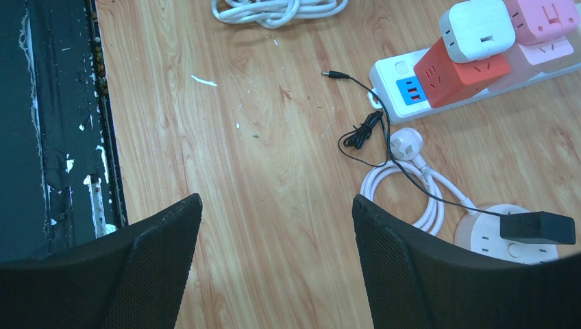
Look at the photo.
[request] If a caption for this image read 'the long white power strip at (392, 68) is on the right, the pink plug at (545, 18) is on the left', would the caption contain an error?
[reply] Yes
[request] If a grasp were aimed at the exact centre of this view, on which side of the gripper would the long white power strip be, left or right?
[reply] Right
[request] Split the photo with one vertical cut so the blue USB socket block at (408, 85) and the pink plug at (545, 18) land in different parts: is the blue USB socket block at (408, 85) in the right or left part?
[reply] Left
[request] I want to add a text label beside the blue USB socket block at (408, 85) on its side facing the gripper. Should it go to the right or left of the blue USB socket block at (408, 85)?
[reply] Left
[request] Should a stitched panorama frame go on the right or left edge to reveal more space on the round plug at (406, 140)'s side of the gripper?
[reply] Right
